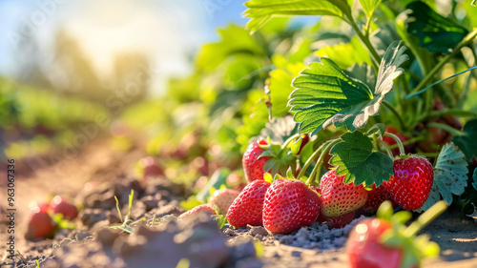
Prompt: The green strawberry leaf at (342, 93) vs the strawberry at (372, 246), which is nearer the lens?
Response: the strawberry

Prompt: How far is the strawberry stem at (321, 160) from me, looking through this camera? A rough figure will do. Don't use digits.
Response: forty-one centimetres

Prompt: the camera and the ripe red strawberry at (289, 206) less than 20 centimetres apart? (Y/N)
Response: N

